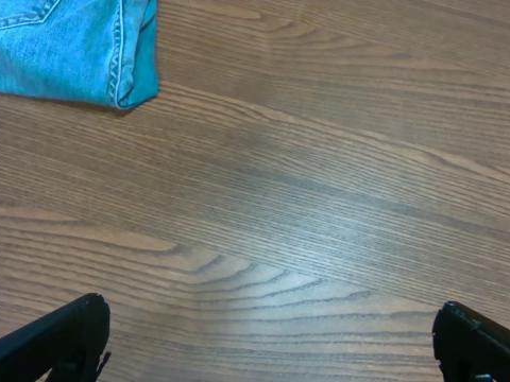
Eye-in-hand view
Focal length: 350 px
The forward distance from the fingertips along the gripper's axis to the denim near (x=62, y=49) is 263 millimeters.
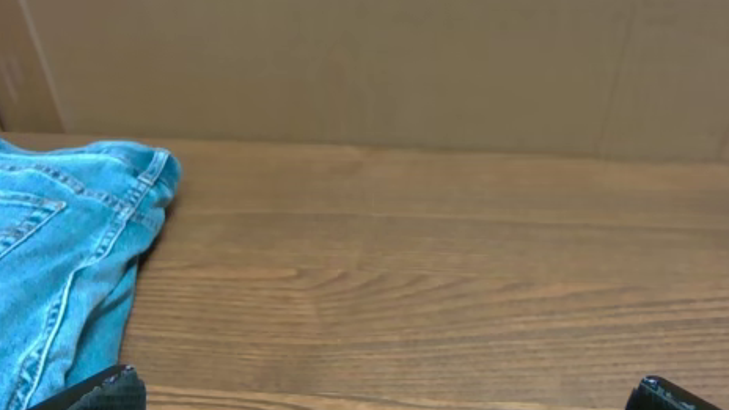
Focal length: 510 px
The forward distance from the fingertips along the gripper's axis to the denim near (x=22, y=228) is 228 millimeters.
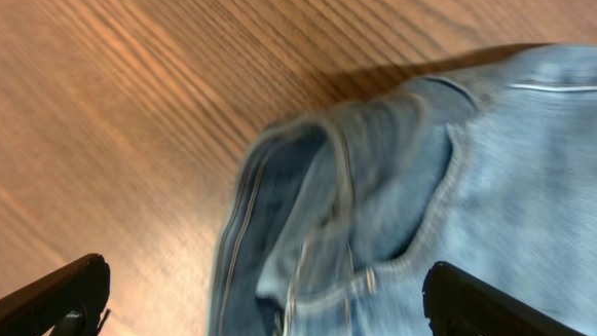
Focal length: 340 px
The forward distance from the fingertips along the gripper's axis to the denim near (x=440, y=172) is 90 millimeters.
